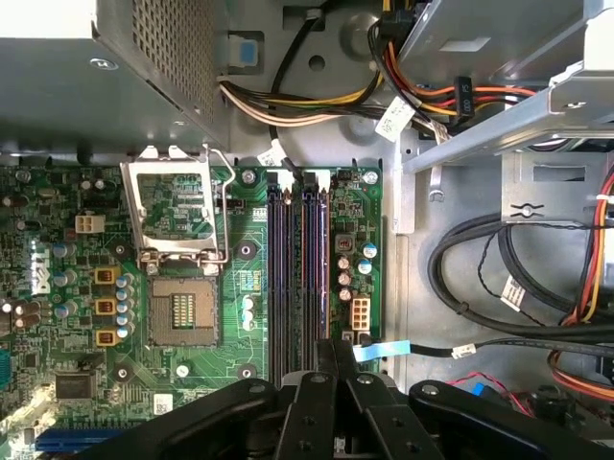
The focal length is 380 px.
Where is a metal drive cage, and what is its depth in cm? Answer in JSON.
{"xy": [537, 106], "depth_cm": 9.7}
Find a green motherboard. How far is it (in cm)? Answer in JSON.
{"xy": [59, 240], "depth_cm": 22.4}
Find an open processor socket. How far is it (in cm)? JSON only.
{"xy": [182, 311], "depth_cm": 22.7}
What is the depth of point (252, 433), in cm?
10.2
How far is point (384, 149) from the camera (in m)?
0.236
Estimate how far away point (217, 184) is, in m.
0.216
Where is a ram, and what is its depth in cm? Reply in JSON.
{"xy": [303, 277], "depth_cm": 22.2}
